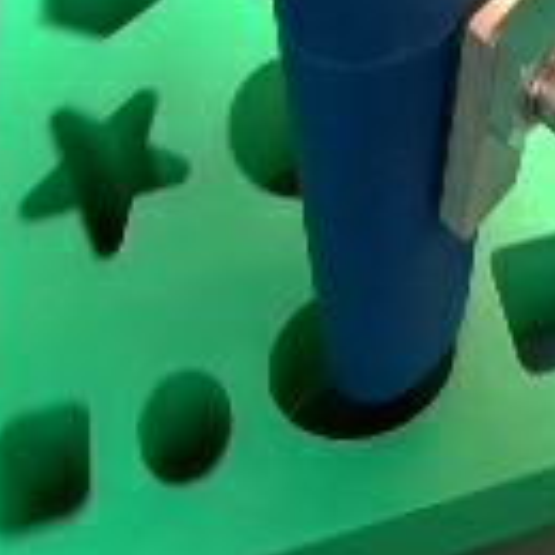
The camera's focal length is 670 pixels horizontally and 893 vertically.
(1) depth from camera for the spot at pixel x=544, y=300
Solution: 23.0 cm.
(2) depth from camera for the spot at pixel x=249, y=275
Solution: 21.1 cm.
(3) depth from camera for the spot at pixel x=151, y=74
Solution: 25.1 cm.
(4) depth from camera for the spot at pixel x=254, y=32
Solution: 25.5 cm.
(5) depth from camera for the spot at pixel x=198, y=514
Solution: 18.2 cm.
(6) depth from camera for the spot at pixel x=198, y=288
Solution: 21.1 cm.
